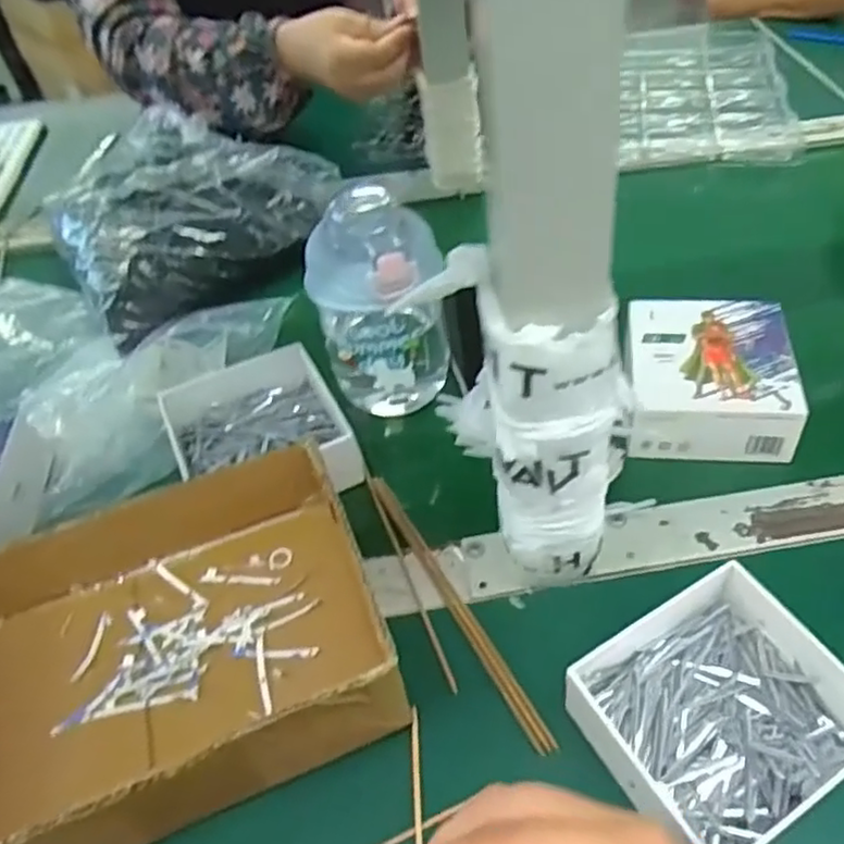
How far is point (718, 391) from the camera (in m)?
0.459
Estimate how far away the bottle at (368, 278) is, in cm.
45.7
